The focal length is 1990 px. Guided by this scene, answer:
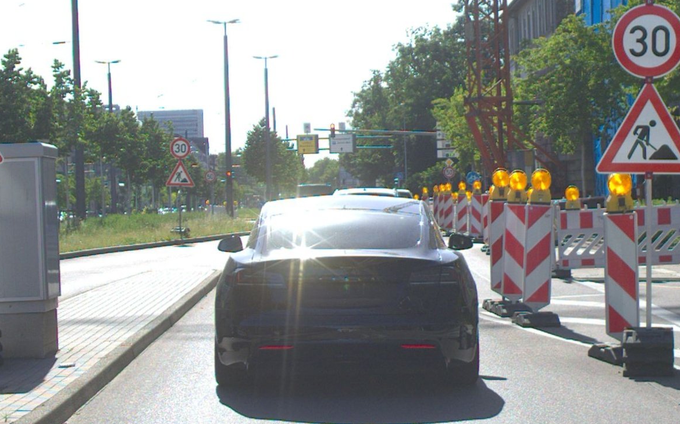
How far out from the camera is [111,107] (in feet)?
256

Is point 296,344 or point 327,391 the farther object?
point 327,391

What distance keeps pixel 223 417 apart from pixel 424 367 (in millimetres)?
1487

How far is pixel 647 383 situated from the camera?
612 inches

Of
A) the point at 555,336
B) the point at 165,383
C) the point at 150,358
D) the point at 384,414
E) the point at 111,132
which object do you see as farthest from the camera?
the point at 111,132

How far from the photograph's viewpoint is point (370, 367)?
13.7 meters

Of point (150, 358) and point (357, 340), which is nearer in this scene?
point (357, 340)

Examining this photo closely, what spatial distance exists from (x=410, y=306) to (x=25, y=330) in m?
4.04

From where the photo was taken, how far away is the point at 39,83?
190 ft

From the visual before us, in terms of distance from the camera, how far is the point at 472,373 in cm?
1411

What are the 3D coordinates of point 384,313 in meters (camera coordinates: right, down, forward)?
(0.30, 0.69, 13.64)

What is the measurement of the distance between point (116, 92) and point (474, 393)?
65.1m

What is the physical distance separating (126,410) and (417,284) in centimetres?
221

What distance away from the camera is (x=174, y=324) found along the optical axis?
19822 mm

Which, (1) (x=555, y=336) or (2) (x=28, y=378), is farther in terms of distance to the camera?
(1) (x=555, y=336)

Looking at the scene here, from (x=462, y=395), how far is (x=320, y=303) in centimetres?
149

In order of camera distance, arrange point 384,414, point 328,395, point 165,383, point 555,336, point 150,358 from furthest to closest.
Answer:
point 555,336 > point 150,358 > point 165,383 > point 328,395 > point 384,414

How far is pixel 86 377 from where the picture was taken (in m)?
14.8

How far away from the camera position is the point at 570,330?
20173 mm

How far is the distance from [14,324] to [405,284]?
12.4 feet

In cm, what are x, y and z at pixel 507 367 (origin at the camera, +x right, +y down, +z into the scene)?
(139, 129, 1653)

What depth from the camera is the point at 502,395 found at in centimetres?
1462

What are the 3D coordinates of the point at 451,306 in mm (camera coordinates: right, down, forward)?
(765, 649, 13743)
